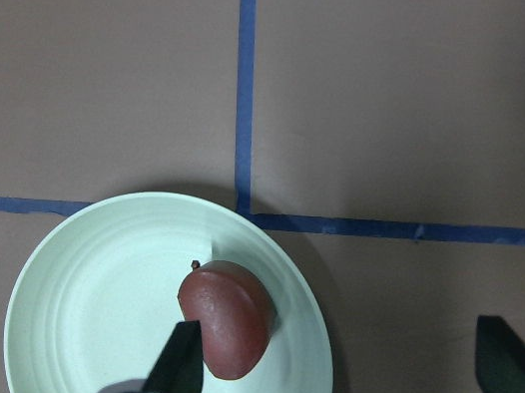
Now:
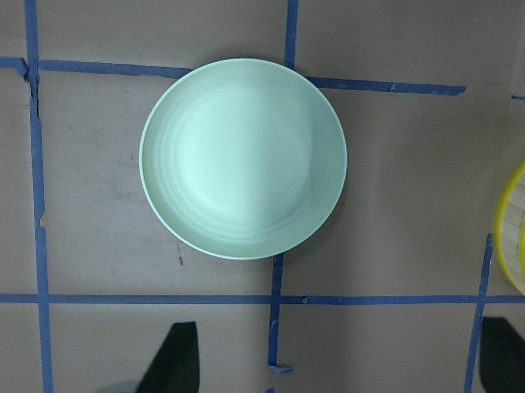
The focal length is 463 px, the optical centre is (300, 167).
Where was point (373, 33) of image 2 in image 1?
[380, 141]
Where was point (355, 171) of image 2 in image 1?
[360, 375]
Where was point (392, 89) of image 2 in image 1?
[419, 234]
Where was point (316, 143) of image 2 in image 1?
[285, 326]
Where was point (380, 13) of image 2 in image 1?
[390, 108]
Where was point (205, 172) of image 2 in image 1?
[112, 363]
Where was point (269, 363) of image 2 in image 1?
out of view
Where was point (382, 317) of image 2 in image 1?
out of view
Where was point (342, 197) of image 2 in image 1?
out of view
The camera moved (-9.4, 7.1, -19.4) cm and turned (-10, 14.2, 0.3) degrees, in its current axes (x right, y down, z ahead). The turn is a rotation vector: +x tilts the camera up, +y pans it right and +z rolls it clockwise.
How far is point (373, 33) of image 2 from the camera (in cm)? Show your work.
Match in image 1: (380, 141)
Lens distortion: small
With the camera's turn undone = (380, 141) rotated by (10, -14.2, -0.3) degrees = (264, 59)
Shift in x = 264 - 373 = -109 px
Pixels from centre = 264 - 300 = -36 px
Depth = (focal length · move right - pixels from centre · move ahead) / shift = (463 · (-9.4) - (-36) · (-19.4)) / (-109) = (-4352.2 - 698.4) / (-109) = -5050.6 / (-109) = 46.3 cm
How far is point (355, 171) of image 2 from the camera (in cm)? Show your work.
Match in image 1: (360, 375)
Lens distortion: small
With the camera's turn undone = (360, 375) rotated by (10, -14.2, -0.3) degrees = (245, 284)
Shift in y = 284 - 171 = 113 px
Pixels from centre = 284 - 167 = 117 px
Depth = (focal length · move down - pixels from centre · move ahead) / shift = (463 · 7.1 - 117 · (-19.4)) / 113 = (3287.3 - (-2269.8)) / 113 = 5557.1 / 113 = 49.2 cm
